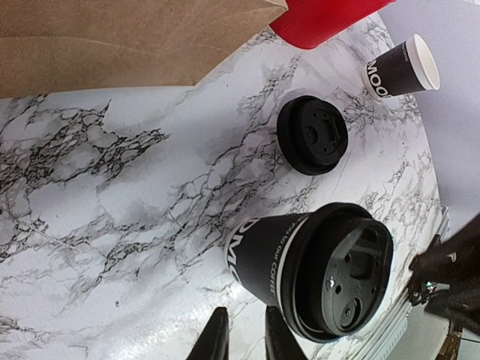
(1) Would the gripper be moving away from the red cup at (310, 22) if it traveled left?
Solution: yes
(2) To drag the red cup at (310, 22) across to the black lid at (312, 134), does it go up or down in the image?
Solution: down
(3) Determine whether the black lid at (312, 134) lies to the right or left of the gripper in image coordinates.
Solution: right
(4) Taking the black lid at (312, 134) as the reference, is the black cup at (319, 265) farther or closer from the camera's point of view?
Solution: closer
